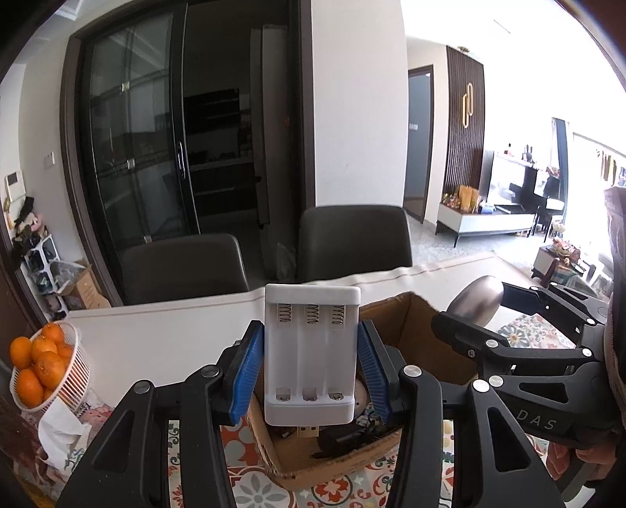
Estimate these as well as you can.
The estimated depth of the white three-slot battery charger located at [311, 352] from the camera is 11.3 centimeters.
The point at [488, 232] appears at a camera distance of 233.8 centimeters.
Of the open cardboard box located at [425, 332] and the point at [198, 306], the shallower in depth is the open cardboard box located at [425, 332].
The photo places the point at [391, 148] at a depth of 128.9 centimeters.
Taking depth into account, the point at [418, 329] and the open cardboard box located at [425, 332] are 1.4 centimeters apart.
From the point at [266, 296] to the white three-slot battery charger located at [311, 352] it is 3.6 centimeters.
Of the point at [494, 174] and the point at [266, 296], the one in front from the camera's view is the point at [266, 296].
The range from the camera to the point at [418, 329] is 29.9 centimeters.
